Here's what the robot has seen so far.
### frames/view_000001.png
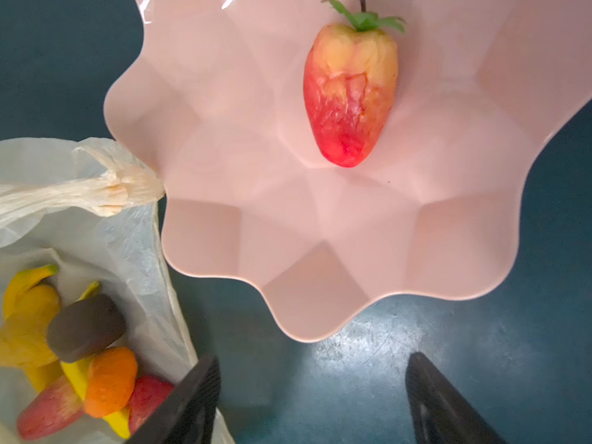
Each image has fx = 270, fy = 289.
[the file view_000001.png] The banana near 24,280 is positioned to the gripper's left.
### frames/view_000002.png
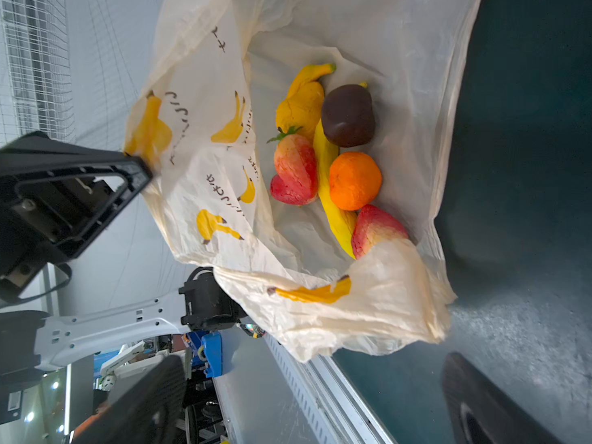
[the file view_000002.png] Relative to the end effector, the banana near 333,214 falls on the right.
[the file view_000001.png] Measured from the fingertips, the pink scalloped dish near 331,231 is 99 millimeters away.
